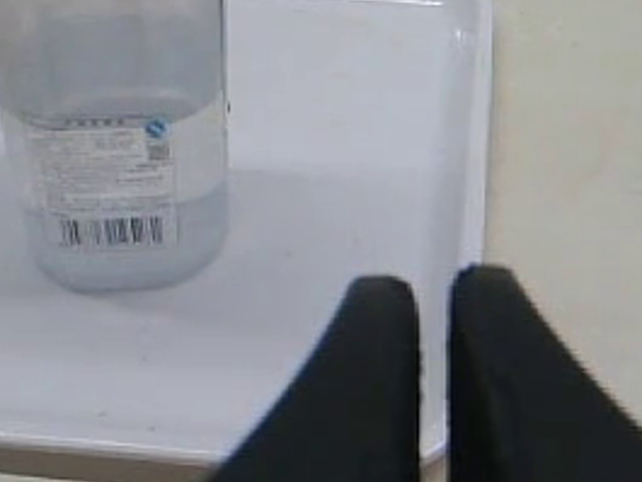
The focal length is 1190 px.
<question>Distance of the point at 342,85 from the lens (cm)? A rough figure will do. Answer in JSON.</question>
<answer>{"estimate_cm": 48}</answer>
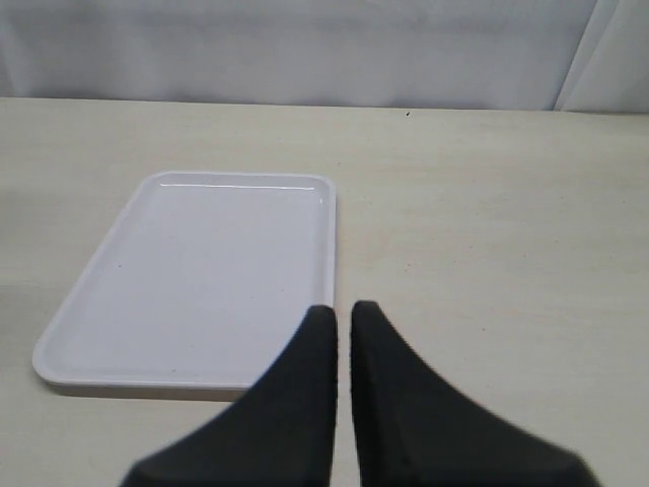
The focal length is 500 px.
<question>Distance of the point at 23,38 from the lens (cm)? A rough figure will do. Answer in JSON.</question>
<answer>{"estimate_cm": 67}</answer>
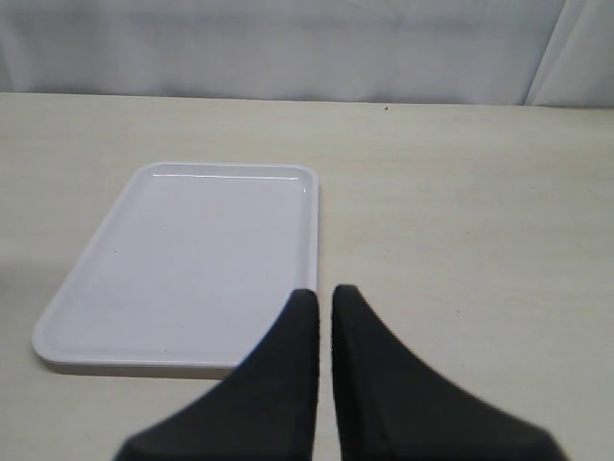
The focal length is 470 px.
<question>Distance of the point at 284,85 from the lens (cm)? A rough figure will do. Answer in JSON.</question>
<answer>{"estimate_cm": 70}</answer>
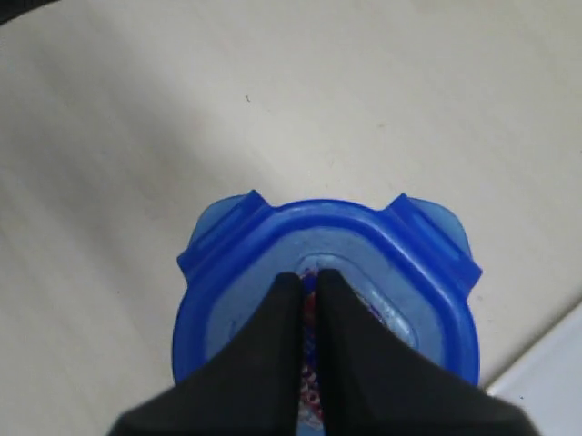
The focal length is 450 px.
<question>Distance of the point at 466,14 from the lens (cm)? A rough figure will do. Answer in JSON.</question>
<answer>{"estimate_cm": 35}</answer>
